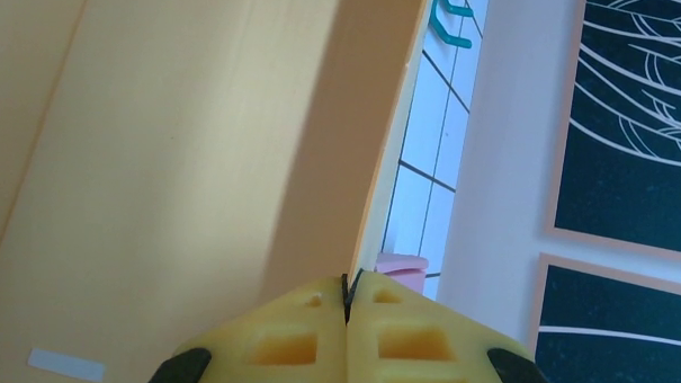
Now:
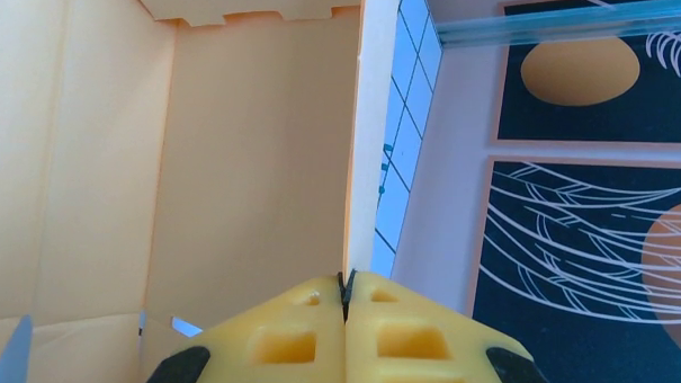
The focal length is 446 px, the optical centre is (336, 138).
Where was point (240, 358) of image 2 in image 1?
on the gripper
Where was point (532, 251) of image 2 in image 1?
[638, 99]
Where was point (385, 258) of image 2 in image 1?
[461, 121]
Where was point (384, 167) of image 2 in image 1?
[458, 10]
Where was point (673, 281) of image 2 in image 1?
out of view
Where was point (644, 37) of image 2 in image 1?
out of view
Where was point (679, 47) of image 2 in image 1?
out of view
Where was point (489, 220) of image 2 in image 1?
[581, 64]
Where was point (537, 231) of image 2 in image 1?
[646, 74]
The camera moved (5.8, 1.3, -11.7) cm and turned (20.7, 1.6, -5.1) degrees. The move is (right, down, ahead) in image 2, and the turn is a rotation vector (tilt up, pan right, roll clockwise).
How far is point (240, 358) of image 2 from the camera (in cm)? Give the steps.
In image 1: it moves with the camera, so can't triangulate
Depth ≈ 6.2 cm
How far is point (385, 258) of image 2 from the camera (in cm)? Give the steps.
In image 1: (461, 121)
Lens distortion: small
Corrected for the turn = (461, 121) rotated by (-20.7, -1.6, 5.1) degrees = (448, 298)
Parallax in x = 448 - 385 = 63 px
Pixels from centre = 448 - 336 = 112 px
Depth = (focal length × move right - pixels from centre × move ahead) / parallax = (446 × 5.8 - 112 × (-11.7)) / 63 = (2586.8 - (-1310.4)) / 63 = 3897.2 / 63 = 61.9 cm
